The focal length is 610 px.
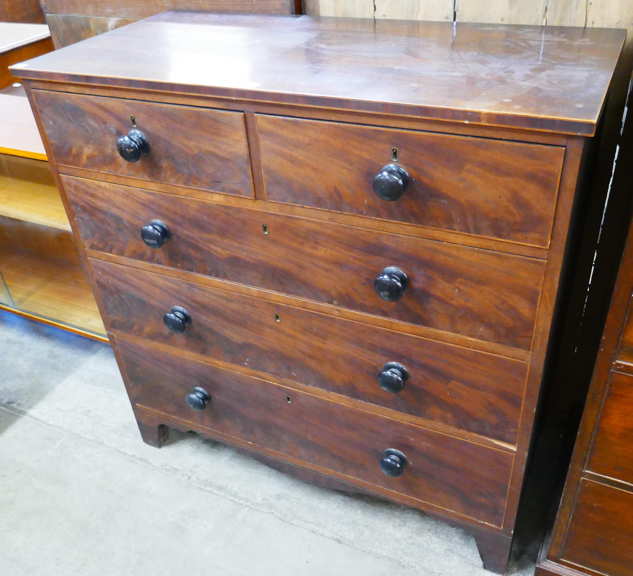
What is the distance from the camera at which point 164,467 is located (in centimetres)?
155

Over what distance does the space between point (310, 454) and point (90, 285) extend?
2.48 ft

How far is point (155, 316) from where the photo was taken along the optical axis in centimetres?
131

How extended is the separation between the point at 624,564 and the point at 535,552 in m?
0.23

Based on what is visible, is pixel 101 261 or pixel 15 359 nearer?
pixel 101 261

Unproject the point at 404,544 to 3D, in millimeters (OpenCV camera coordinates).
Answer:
(192, 561, 1333)

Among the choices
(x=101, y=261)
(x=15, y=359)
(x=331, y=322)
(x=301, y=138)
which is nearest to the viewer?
(x=301, y=138)

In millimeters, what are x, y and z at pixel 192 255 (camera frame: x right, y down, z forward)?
(-236, -62, 1156)

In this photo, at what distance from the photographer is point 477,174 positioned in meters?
0.82

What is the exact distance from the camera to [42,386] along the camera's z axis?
5.94ft

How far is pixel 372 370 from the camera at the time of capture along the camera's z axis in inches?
43.7

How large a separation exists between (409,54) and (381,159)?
0.26 meters

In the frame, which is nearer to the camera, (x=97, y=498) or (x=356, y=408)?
(x=356, y=408)

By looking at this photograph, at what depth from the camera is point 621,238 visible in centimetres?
121

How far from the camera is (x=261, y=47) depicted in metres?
1.10

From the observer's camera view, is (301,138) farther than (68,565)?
No

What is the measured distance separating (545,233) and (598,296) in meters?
0.61

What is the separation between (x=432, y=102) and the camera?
0.80m

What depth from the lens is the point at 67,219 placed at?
5.63ft

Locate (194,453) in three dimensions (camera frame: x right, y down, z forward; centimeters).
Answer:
(-32, 43, 158)

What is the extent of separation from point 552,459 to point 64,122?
131cm

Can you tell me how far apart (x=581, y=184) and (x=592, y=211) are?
1.36ft

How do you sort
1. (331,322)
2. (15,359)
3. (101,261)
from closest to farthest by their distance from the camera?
(331,322) → (101,261) → (15,359)
